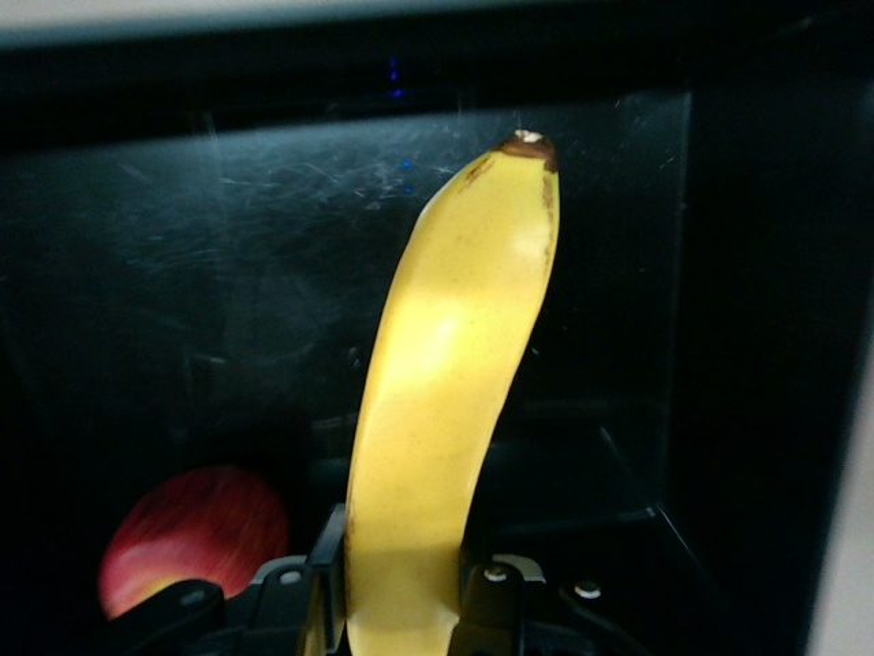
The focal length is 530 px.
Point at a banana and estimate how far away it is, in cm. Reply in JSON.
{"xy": [471, 276], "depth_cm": 10.4}
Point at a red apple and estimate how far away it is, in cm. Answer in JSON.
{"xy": [213, 522], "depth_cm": 21.4}
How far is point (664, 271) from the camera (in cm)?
23.5
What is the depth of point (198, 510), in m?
0.217
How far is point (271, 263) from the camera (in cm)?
22.6
